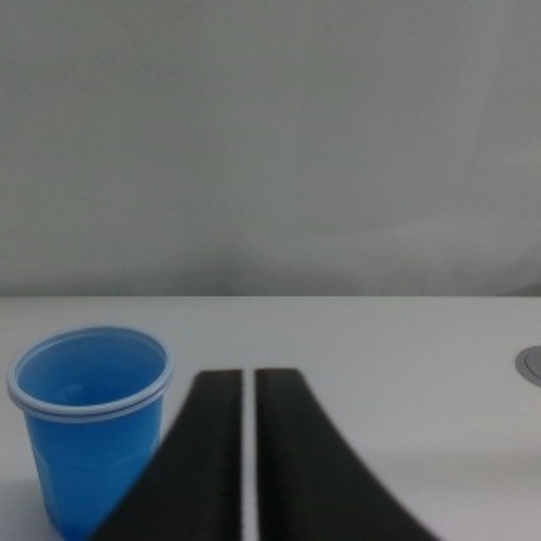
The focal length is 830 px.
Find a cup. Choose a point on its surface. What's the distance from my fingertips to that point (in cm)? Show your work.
Where the fingertips would meet: pixel (267, 429), depth: about 11.9 cm
Cup: pixel (89, 424), depth: about 34.2 cm
Ahead = object depth - fingertip depth = 34.2 - 11.9 = 22.3 cm
Right of the fingertips: about -6.1 cm
Down from the fingertips: about 5.7 cm
Distance = sqrt(ahead^2 + right^2 + down^2) = sqrt(22.3^2 + (-6.1)^2 + 5.7^2) = 23.8 cm
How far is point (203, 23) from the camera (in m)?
0.562
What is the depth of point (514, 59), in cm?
59.2
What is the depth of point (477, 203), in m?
0.630
